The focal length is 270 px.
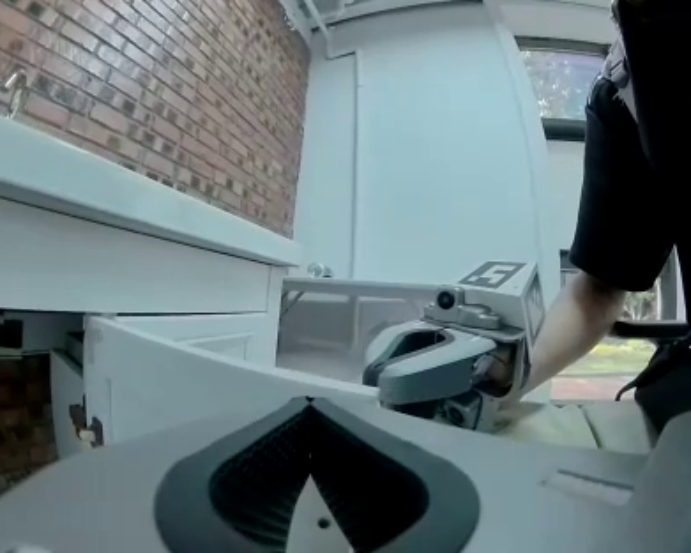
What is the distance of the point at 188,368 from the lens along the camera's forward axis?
15.3 cm

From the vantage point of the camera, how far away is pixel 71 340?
1.002 feet

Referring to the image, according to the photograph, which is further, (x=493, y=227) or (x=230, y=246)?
(x=493, y=227)

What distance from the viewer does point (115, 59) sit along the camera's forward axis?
46.1 centimetres

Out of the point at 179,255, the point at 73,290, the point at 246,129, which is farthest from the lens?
the point at 246,129

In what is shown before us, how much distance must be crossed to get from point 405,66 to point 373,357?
1.948 meters

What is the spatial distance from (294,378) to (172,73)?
1.076 metres

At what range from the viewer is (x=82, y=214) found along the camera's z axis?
171 millimetres

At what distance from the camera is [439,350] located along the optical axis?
18.8 centimetres

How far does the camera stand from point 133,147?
1.936ft

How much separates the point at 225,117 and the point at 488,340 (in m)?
1.212

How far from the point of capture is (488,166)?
127.8 centimetres

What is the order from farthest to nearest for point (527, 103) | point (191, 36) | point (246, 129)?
point (527, 103) > point (246, 129) > point (191, 36)

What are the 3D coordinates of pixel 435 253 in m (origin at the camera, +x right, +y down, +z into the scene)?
(0.454, -0.114, 1.325)

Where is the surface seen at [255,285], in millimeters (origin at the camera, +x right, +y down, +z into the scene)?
(-164, 17, 469)

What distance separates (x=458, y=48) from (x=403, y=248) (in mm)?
1398

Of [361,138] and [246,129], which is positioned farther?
[361,138]

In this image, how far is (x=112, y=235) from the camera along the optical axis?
0.697ft

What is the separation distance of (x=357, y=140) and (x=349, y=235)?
0.598 metres

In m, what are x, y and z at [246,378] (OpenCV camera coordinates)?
(-0.057, 0.061, 0.145)

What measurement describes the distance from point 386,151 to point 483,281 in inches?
55.59

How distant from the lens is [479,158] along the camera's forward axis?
4.249ft

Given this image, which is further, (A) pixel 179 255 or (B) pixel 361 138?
(B) pixel 361 138
